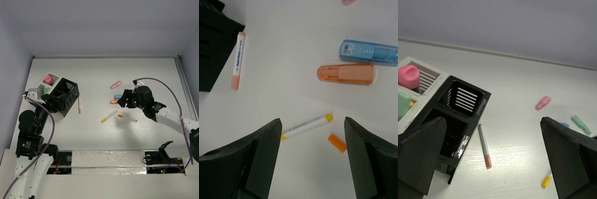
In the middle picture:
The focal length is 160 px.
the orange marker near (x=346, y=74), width Around 26 mm, I'd say.
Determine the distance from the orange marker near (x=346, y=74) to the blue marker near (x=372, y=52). Approximately 43 mm.
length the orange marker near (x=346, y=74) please Estimated 86 mm.
